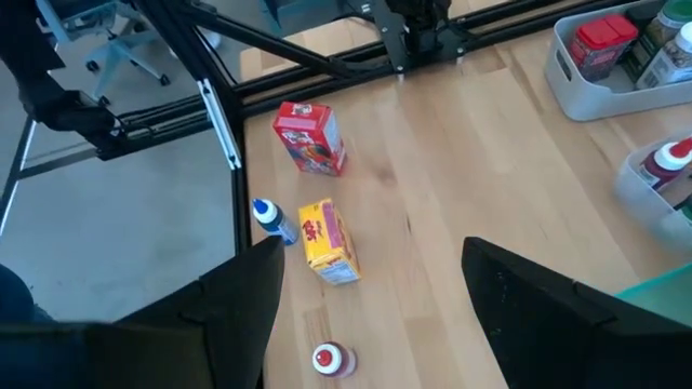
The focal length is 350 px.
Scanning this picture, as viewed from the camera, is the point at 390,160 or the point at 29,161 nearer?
the point at 390,160

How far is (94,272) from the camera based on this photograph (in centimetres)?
156.8

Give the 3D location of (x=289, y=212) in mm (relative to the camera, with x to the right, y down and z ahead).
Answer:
(-86, 32, 548)

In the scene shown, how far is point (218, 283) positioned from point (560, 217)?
497 millimetres

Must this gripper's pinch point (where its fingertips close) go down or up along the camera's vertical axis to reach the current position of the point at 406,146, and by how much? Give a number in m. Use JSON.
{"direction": "up", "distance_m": 0.091}

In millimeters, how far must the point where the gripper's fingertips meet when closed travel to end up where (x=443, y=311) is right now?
372

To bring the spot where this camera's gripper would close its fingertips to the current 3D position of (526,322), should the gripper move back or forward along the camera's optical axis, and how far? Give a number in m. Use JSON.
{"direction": "back", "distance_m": 0.033}

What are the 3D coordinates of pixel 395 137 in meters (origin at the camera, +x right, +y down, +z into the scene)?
(0.083, -0.088, 0.572)

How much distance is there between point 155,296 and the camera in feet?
4.771

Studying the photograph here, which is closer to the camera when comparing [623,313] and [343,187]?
[623,313]

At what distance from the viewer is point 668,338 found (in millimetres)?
47

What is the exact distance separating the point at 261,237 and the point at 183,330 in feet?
1.639

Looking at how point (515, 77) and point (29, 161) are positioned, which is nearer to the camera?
point (515, 77)

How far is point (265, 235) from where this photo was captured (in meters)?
0.539

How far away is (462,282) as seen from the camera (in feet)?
1.473

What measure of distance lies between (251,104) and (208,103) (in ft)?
0.301

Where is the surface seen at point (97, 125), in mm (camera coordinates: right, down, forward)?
(-439, -118, 622)

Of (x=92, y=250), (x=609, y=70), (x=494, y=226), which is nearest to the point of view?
(x=494, y=226)

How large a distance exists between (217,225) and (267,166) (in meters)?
1.073

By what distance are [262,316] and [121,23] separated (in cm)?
302.7

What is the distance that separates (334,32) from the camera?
716 millimetres

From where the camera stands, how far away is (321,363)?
345 millimetres

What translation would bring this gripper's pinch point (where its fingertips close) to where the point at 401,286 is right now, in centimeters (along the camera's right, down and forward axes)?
(6.5, 10.6, 35.3)

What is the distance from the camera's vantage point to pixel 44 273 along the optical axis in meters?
1.618

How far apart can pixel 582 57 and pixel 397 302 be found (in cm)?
42.9

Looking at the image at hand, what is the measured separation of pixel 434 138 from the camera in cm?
55.6

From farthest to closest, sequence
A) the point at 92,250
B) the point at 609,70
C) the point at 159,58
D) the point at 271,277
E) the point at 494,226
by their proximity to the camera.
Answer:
the point at 159,58 → the point at 92,250 → the point at 609,70 → the point at 494,226 → the point at 271,277
